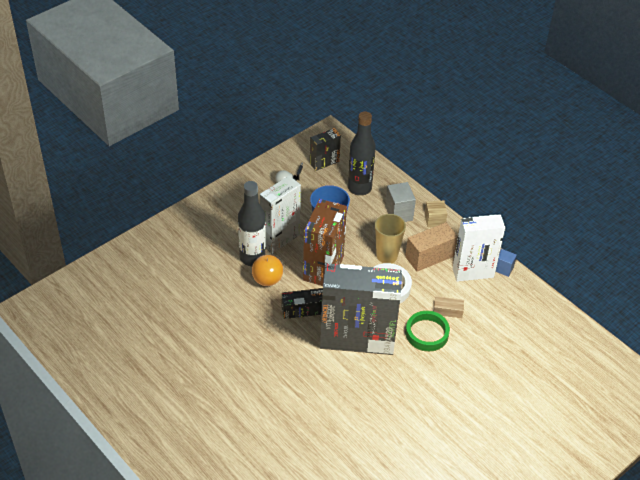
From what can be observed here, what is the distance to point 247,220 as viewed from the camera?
245.0 cm

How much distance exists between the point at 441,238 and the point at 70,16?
2220 mm

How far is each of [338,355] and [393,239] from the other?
295 millimetres

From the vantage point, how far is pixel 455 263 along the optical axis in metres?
2.53

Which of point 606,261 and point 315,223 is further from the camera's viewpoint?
point 606,261

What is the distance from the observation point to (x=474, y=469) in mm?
2220

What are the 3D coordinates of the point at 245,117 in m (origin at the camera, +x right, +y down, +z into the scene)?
(-0.285, -0.469, 4.290)

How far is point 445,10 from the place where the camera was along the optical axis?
477.8 cm

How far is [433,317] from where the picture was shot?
2.45 meters

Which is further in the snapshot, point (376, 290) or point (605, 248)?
point (605, 248)

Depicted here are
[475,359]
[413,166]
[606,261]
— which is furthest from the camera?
[413,166]

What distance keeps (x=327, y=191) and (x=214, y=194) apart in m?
0.29

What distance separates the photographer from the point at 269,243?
2.56 m

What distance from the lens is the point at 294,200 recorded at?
2519mm

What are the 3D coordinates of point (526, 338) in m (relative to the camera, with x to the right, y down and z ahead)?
(0.450, 0.215, 2.441)

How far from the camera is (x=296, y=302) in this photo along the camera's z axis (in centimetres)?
242.9

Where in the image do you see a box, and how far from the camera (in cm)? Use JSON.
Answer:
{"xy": [281, 213], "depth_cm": 251.2}

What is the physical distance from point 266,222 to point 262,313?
0.21 m
